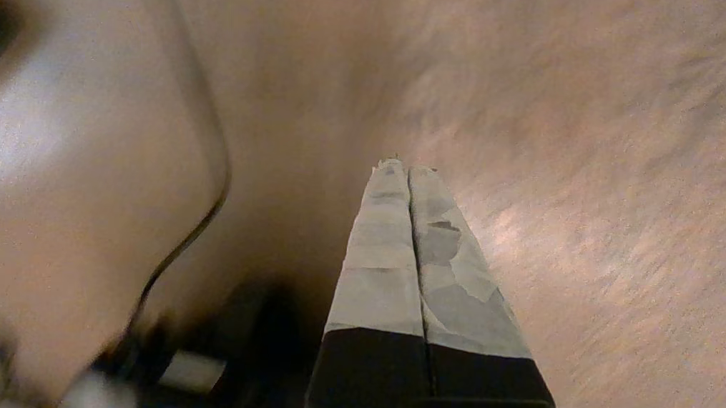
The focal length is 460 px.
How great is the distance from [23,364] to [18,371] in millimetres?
53

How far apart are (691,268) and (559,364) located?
0.689 ft

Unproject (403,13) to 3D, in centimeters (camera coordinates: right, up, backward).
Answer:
(4.2, 20.0, -48.0)

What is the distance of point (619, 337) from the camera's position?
0.579 metres

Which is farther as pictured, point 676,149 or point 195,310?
point 195,310

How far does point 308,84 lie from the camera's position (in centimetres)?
54.8

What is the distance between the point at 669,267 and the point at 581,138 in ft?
0.610

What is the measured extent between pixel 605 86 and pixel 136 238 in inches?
28.27

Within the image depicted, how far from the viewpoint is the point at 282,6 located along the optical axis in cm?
51.3

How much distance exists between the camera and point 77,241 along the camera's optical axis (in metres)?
0.821

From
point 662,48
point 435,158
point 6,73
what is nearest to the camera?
point 662,48

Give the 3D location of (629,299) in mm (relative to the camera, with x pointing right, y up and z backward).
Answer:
(320, -115, -551)

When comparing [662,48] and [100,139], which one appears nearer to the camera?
[662,48]

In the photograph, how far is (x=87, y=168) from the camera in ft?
2.384

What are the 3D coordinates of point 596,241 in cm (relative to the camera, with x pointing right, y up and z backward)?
(27.0, -4.4, -53.1)

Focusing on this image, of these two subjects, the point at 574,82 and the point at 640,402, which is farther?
the point at 640,402

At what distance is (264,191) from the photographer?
0.643m

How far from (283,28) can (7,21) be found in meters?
0.420

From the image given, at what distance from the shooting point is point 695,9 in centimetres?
40.6

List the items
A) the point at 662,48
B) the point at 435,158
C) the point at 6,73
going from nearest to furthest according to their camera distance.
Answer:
1. the point at 662,48
2. the point at 435,158
3. the point at 6,73

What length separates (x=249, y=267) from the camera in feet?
2.364

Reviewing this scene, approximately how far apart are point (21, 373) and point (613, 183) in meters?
1.378

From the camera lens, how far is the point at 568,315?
58.6 centimetres
